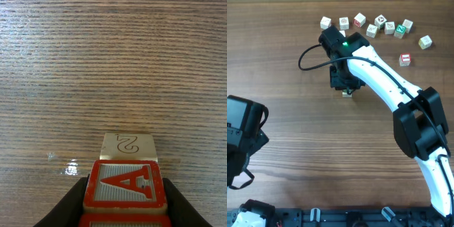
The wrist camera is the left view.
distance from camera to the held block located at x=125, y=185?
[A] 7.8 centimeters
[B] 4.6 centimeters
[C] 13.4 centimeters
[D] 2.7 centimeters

[A] 7.8 centimeters

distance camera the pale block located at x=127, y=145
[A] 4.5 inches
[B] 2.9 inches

[A] 4.5 inches

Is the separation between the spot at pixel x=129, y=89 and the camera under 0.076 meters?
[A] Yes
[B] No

[B] No

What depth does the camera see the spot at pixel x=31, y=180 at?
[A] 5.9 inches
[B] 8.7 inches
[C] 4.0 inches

[A] 5.9 inches

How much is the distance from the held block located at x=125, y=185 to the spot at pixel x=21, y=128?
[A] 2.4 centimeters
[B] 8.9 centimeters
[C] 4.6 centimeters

[B] 8.9 centimeters

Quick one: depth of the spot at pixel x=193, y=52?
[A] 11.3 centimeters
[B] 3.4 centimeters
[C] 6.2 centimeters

[A] 11.3 centimeters

